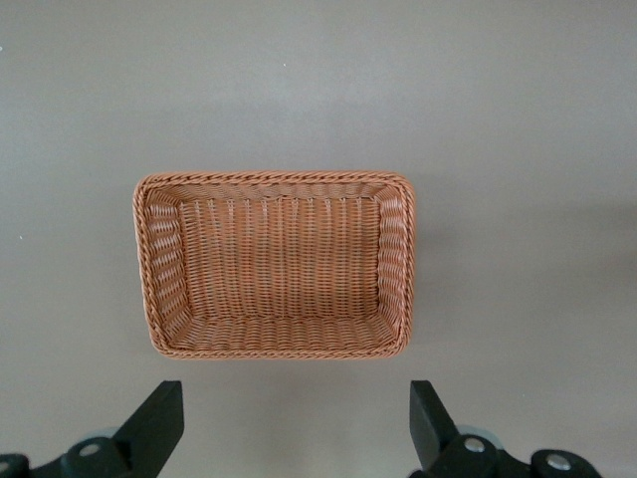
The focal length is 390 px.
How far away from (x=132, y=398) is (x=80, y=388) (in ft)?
0.261

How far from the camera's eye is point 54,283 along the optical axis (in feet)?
1.785

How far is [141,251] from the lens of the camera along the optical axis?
47.5 centimetres

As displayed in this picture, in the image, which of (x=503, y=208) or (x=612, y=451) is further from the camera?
(x=612, y=451)

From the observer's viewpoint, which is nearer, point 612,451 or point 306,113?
point 306,113

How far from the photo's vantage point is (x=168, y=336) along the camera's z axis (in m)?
0.516

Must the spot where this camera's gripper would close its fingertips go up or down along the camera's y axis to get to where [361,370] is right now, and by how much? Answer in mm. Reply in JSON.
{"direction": "down", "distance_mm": 129}

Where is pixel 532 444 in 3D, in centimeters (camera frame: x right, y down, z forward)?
(33.5, 31.9, 60.5)

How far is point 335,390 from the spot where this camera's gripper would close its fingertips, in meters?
0.450

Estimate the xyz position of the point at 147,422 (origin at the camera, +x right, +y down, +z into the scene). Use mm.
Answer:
(-55, 57, 121)

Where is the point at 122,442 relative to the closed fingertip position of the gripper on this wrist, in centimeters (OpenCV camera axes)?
(-4.9, -0.3, -5.1)

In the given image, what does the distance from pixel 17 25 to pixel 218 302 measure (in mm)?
429

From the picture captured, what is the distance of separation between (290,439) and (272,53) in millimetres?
559

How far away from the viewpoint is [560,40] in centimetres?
48.5

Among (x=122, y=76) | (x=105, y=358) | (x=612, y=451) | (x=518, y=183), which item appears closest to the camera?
(x=122, y=76)

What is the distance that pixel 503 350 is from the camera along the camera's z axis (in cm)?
57.2

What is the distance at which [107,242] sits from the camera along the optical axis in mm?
534

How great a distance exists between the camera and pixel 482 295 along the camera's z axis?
55.5 centimetres

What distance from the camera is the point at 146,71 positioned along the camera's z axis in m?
0.489

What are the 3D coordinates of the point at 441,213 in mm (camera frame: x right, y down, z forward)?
(165, -41, 530)

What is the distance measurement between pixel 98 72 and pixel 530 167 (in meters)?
0.580

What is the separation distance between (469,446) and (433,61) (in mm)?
492

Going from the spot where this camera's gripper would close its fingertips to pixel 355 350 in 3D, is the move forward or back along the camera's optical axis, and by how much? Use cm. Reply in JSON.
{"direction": "forward", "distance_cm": 34.4}

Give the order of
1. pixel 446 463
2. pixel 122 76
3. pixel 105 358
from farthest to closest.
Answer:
pixel 105 358
pixel 122 76
pixel 446 463

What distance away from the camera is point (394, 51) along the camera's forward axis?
0.487m

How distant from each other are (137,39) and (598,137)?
613mm

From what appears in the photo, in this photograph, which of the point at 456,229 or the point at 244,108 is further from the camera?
the point at 456,229
